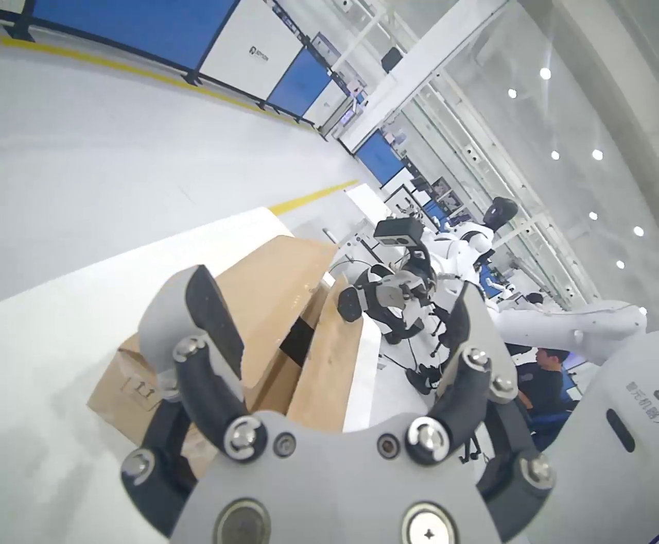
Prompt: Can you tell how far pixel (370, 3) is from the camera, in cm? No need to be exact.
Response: It's about 465cm away.

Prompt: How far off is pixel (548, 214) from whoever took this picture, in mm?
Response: Around 5241mm.

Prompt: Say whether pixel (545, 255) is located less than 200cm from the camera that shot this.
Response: No

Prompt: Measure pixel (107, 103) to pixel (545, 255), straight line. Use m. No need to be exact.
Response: Around 7.49m.

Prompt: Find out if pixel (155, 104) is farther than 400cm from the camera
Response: No

